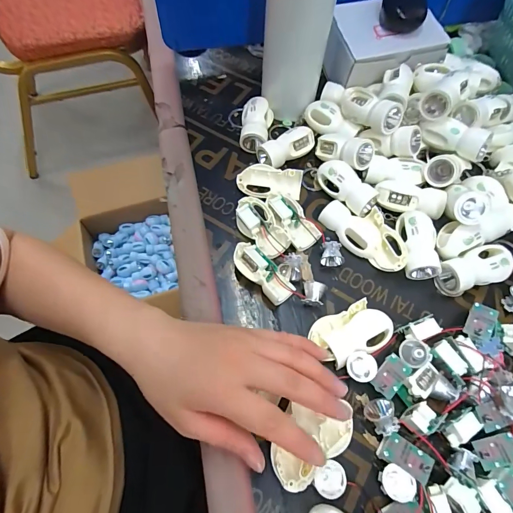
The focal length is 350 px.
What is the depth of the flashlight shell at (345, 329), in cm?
30.0
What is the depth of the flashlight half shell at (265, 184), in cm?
36.2
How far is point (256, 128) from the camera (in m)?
0.380
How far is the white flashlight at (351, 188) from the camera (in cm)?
34.9
